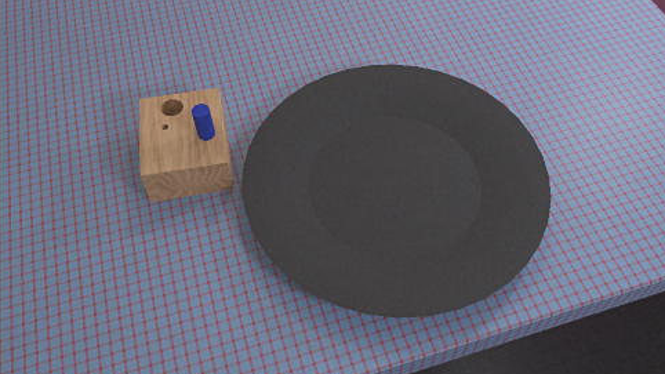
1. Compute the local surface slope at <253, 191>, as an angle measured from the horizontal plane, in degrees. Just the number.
13
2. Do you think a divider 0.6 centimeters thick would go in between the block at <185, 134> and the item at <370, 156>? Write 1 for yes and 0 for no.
1
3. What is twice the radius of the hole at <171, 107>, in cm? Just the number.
1.8
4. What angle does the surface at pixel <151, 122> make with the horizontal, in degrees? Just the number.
0
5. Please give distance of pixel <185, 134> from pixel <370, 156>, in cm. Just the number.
15.2
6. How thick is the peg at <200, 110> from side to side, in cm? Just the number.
1.4
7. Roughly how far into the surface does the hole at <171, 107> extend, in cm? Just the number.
1.2
